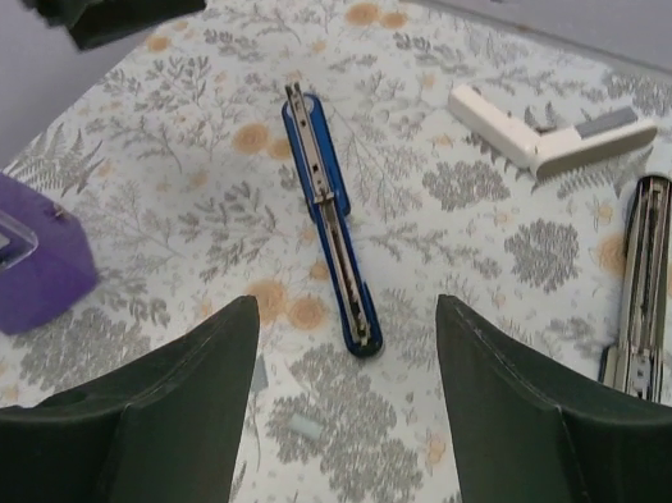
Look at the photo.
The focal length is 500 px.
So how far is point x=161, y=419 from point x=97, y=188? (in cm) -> About 51.4 cm.
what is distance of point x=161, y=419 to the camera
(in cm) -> About 7.6 cm.
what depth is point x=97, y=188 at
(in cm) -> About 53.0 cm.
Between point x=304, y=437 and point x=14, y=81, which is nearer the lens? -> Point x=304, y=437.
